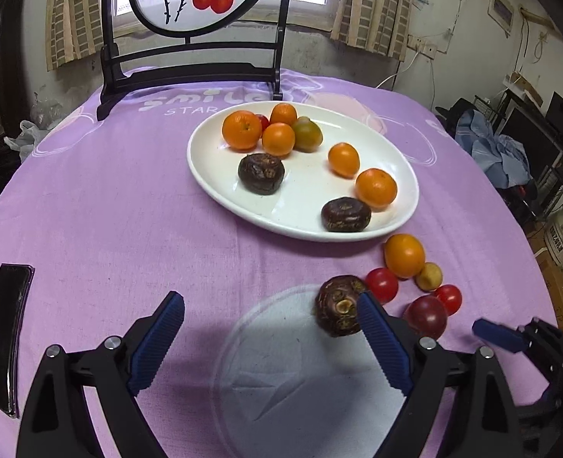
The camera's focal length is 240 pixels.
The surface at column 158, row 176 is at a depth of 0.22 metres.
Between the surface at column 285, row 146 and the surface at column 343, row 349, the distance is 0.21 metres.
Compared with the surface at column 285, row 146, the surface at column 342, row 139 is farther from the lens by 0.06 metres.
The surface at column 343, row 349 is farther from the camera than the surface at column 166, row 304 by 0.05 metres.
The range from the camera to the surface at column 142, row 385 is 0.06 metres.
Along the camera's viewing axis, the surface at column 375, row 79 is 0.92 metres out.
The segment joining the surface at column 142, row 385 and the surface at column 375, row 79 has a length of 1.28 metres.
